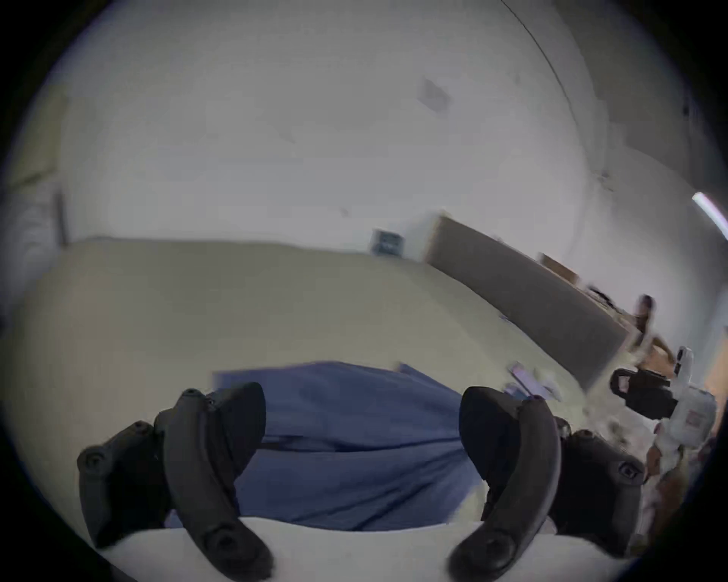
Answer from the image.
[request] What is the distance between the camera and the point at (343, 193)?
[reply] 95.7 centimetres
[request] If you measured from the camera, would the point at (284, 396) or the point at (468, 300) be closer?
[reply] The point at (284, 396)
[request] How far from the camera would you say the point at (363, 158) is?
[reply] 90.2 centimetres
[request] which is deeper the point at (263, 147) or the point at (372, 449)
[reply] The point at (263, 147)
[request] Please tell me the depth of the point at (244, 294) as seen from the camera.
[reply] 51.2 centimetres
